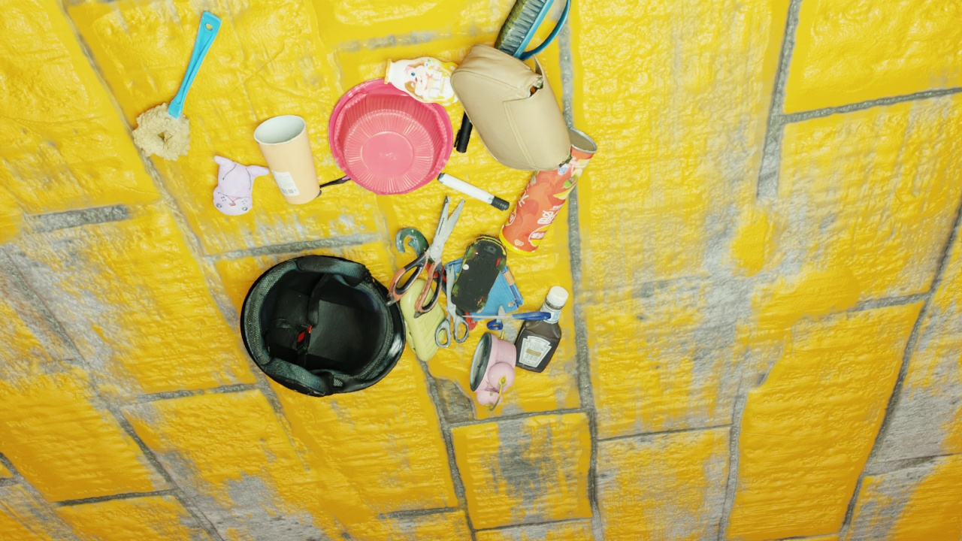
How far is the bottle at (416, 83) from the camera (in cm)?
98.6
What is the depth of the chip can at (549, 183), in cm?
111.3
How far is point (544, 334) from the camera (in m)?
1.306
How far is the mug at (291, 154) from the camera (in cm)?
106.3
